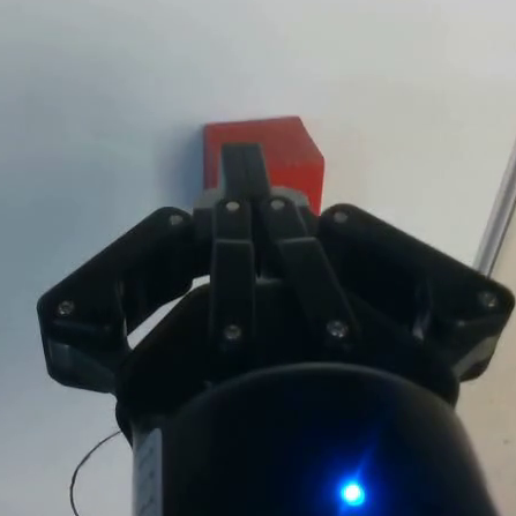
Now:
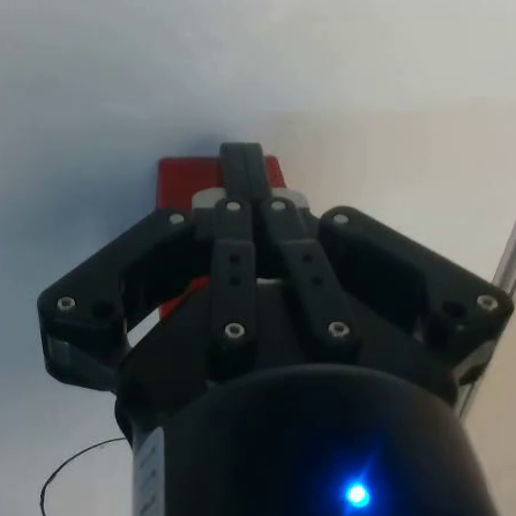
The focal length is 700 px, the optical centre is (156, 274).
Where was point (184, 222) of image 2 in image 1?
moved
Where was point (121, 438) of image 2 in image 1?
hidden
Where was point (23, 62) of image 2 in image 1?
[122, 82]
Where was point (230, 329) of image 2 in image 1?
moved
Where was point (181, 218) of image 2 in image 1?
moved
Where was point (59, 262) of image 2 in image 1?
hidden
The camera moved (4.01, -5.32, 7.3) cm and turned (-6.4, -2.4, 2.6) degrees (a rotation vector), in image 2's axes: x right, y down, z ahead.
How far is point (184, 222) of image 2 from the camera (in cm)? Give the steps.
In image 1: it moved, so can't triangulate
Depth by eye: about 18.5 cm
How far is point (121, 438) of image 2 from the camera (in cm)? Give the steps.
In image 1: hidden, so can't triangulate
Depth by eye: about 41.5 cm
